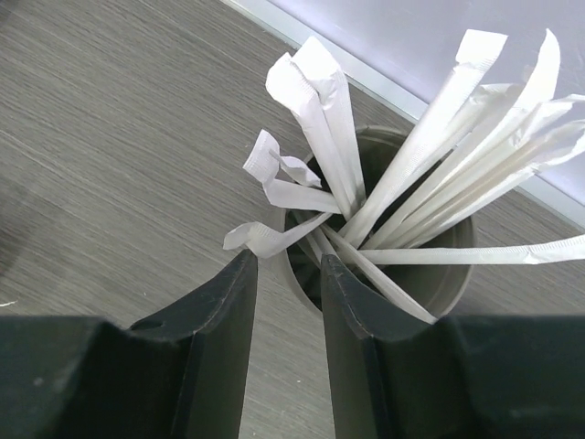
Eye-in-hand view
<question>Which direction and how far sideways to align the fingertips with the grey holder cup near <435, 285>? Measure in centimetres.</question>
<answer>The left-right offset of the grey holder cup near <435, 285> with respect to the end effector is 8.2 centimetres to the right.</answer>
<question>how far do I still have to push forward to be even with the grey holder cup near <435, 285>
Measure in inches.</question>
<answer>The fingertips would draw even with the grey holder cup near <435, 285> after a forward move of 0.7 inches.</answer>
